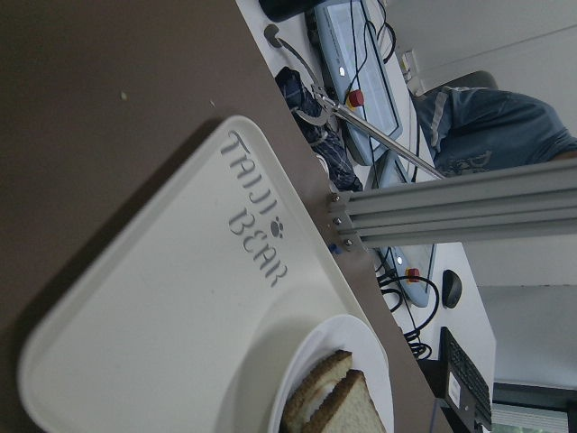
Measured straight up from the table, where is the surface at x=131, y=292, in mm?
0

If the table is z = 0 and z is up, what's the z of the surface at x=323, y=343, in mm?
27

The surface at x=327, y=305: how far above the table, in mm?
0

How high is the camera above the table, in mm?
246

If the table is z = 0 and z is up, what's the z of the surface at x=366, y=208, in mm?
46

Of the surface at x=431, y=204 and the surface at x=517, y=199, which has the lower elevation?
surface at x=431, y=204

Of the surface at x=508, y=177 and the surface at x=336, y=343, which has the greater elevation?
surface at x=508, y=177

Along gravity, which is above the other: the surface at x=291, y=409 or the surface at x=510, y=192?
surface at x=510, y=192

